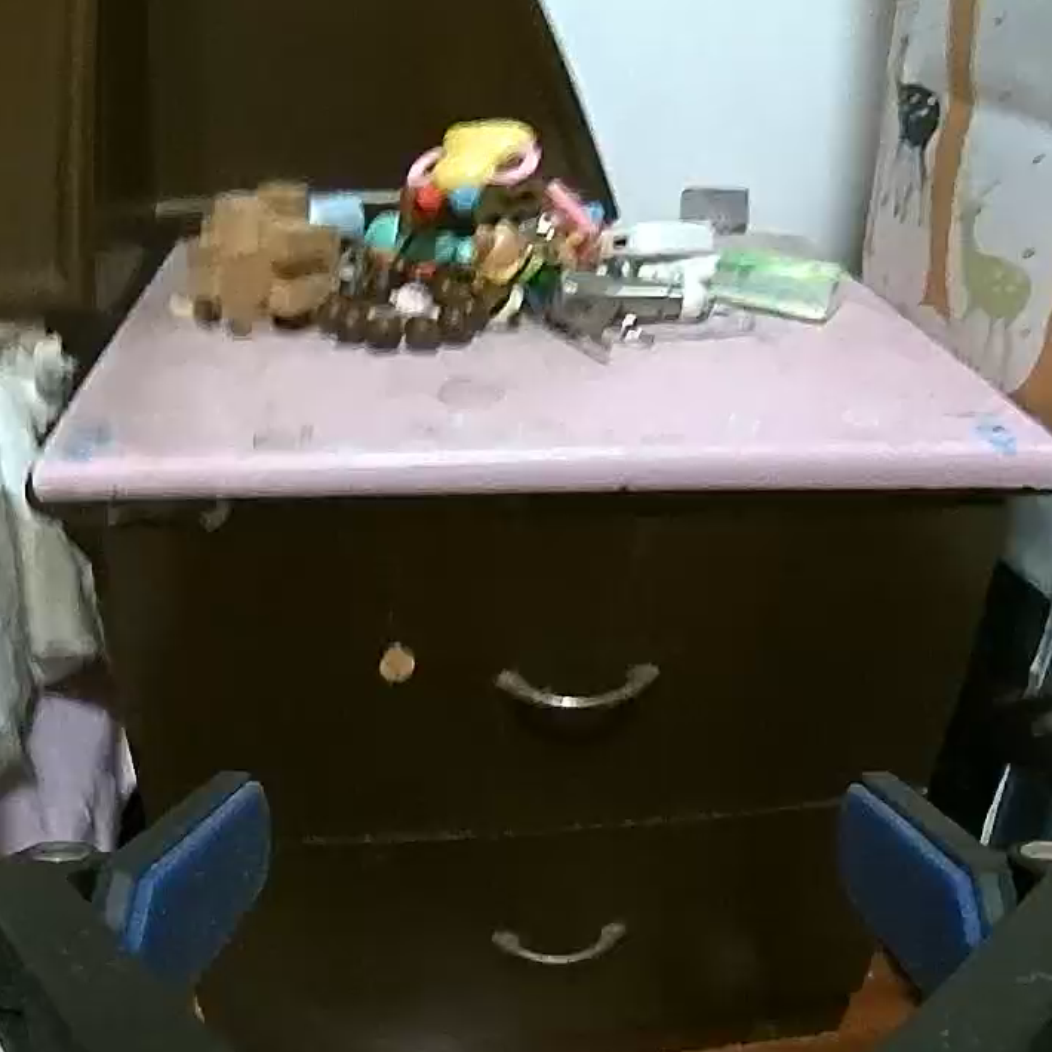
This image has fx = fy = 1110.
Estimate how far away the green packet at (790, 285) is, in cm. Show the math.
Actual size ~ 7.5 cm
Edges: (714, 270), (836, 294)
Size in the image = sqrt((836 - 714)**2 + (294 - 270)**2) = 124 px
Distance = focal length * actual size / size in the image = 1110 * 7.5 / 124 = 67.1 cm
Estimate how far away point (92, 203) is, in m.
0.566
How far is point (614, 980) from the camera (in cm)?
65.9
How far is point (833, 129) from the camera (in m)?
0.809
